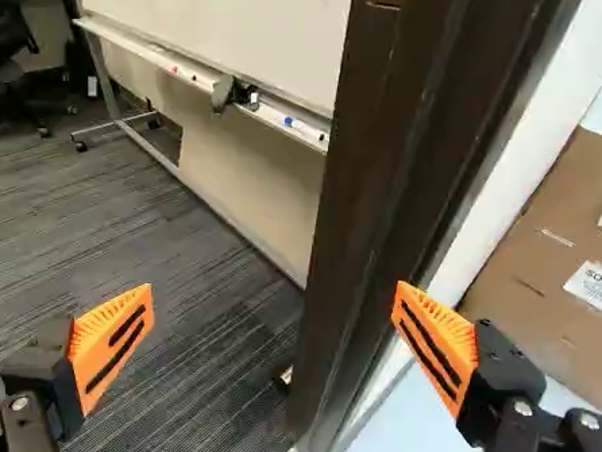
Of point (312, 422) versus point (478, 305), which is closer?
point (312, 422)

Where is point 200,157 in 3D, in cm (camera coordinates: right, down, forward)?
(-49.2, -33.6, 150.3)

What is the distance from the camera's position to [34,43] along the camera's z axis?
1.839 metres

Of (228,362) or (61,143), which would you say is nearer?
(228,362)

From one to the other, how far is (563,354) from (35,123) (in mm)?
2818

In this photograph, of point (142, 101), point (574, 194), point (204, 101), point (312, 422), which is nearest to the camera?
point (312, 422)

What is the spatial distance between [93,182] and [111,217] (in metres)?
0.340

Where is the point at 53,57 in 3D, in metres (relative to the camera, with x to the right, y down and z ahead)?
(-2.092, -1.430, 2.447)

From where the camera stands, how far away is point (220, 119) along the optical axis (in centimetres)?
127.4

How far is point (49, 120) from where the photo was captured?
2051 mm

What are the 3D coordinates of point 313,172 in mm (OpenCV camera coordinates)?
(34, -167, 987)

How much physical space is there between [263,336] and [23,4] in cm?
301.0

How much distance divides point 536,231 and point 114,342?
39.84 inches

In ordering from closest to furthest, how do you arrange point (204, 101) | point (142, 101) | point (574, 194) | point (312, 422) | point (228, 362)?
point (312, 422)
point (574, 194)
point (228, 362)
point (204, 101)
point (142, 101)

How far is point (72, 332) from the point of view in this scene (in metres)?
0.124

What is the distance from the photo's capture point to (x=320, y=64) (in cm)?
66.3

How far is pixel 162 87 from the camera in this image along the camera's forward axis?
72.44 inches

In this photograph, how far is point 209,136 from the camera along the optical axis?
1.388m

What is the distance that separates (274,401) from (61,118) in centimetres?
236.7

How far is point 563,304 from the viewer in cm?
91.2

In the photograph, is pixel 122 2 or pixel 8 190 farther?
pixel 8 190

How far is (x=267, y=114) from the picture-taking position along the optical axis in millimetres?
779

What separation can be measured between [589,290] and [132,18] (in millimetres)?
1668
